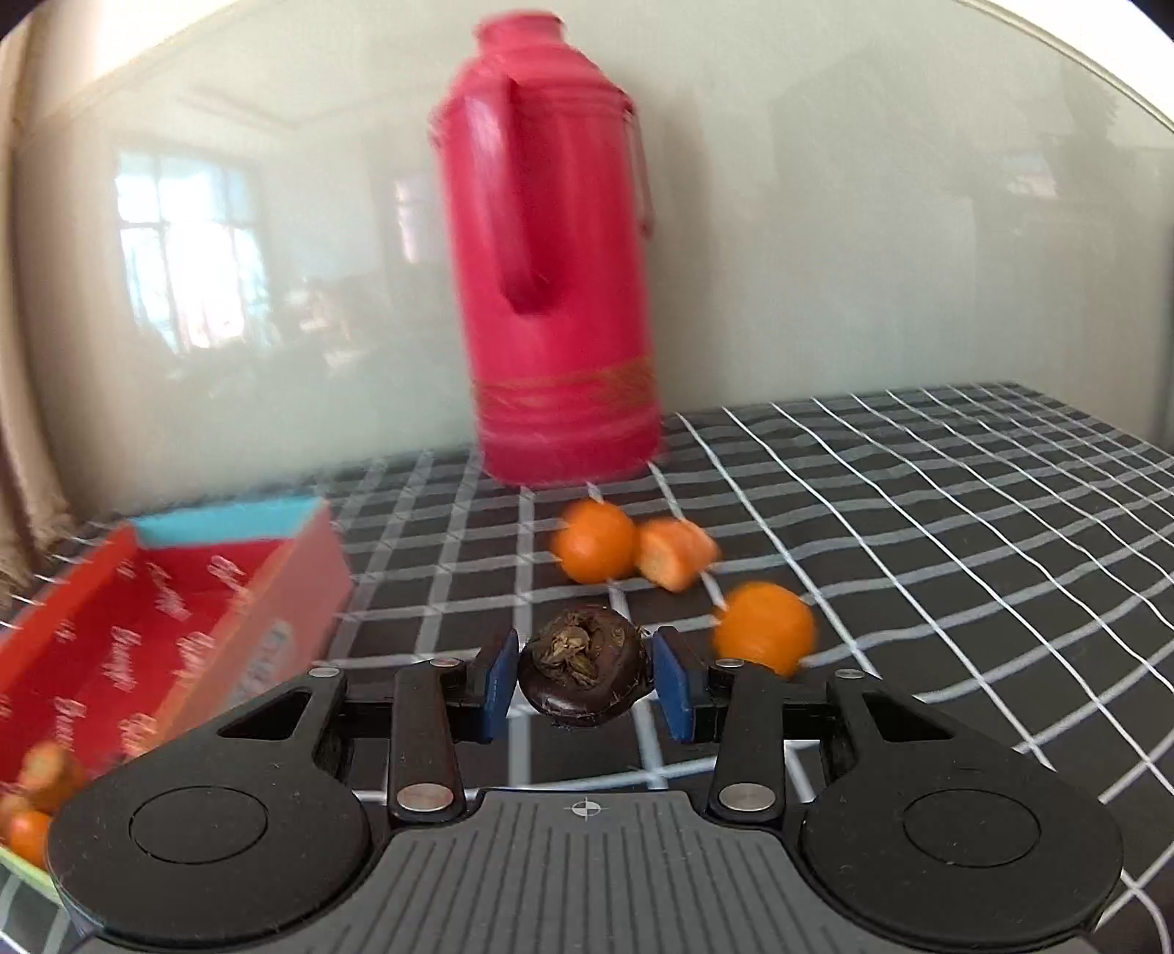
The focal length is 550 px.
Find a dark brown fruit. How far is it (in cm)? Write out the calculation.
Position in the image: (580, 671)
Edge pixels: (538, 709), (633, 627)
Size in the image = √((633 − 538)² + (709 − 627)²) = 125 px
Physical size ≈ 3.1 cm
Distance from the camera = focal length × physical size ÷ size in the image = 550 × 3.1 ÷ 125 = 13.6 cm
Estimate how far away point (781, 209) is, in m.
0.446
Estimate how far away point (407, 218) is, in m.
0.425
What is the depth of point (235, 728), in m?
0.071
